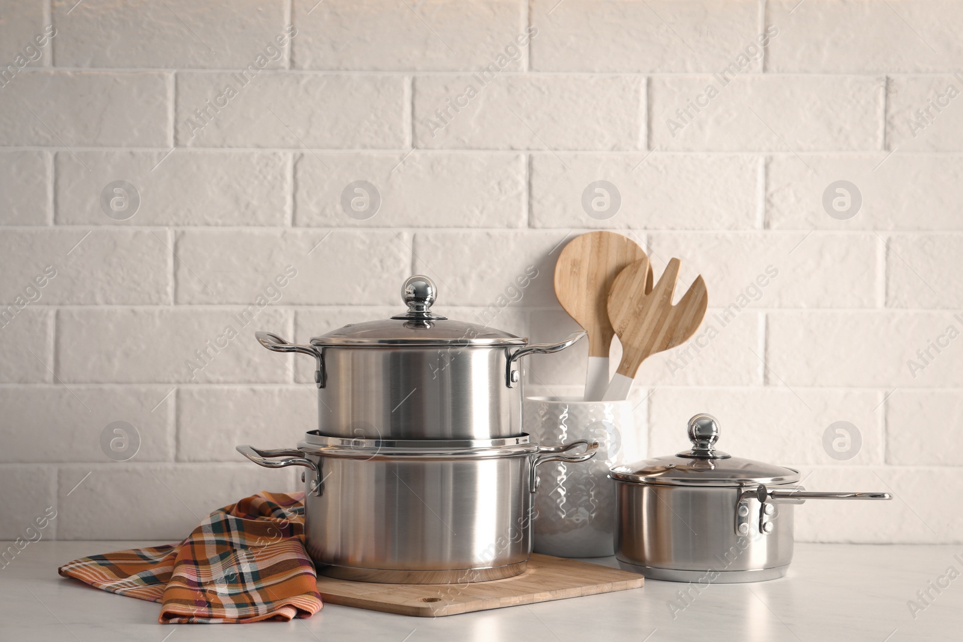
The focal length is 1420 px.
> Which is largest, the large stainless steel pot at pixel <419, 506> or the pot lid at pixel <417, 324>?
The large stainless steel pot.
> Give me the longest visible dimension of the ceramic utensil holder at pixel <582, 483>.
0.15m.
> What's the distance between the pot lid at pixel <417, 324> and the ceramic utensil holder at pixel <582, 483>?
0.25m.
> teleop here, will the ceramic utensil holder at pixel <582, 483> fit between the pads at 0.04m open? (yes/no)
No.
